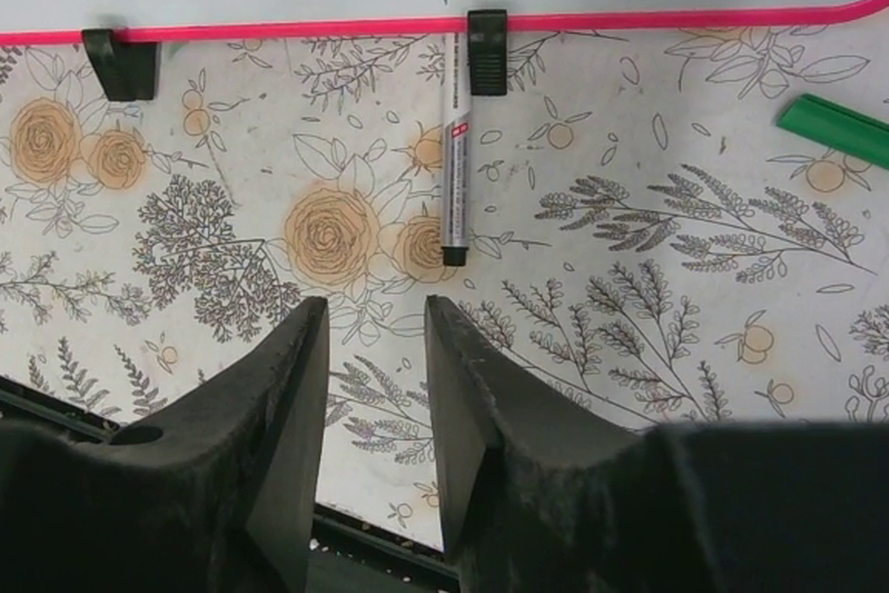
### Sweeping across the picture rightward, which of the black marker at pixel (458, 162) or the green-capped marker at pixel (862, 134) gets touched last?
the green-capped marker

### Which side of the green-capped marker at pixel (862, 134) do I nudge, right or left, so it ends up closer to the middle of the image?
right

